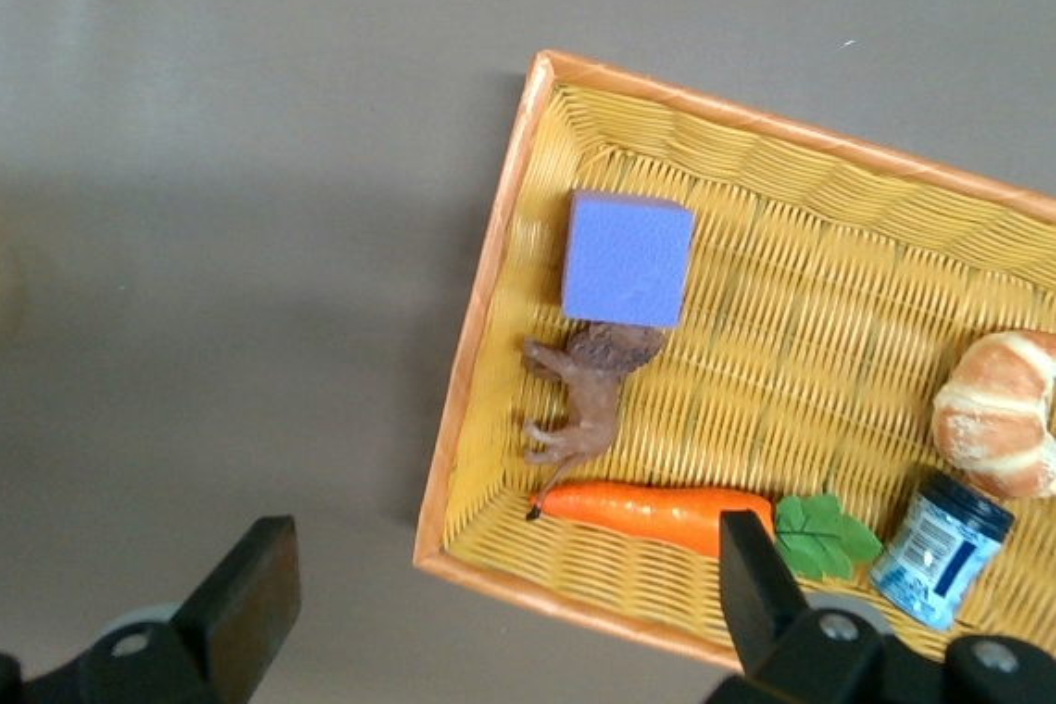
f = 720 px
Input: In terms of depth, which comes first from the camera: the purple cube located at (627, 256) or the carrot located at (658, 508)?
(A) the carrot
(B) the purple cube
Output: (B) the purple cube
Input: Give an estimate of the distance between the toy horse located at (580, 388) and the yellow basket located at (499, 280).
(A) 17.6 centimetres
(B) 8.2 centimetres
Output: (B) 8.2 centimetres
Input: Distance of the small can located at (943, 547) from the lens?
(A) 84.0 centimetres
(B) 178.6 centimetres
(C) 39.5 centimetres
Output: (C) 39.5 centimetres
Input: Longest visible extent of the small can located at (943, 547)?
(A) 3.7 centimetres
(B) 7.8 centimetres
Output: (B) 7.8 centimetres
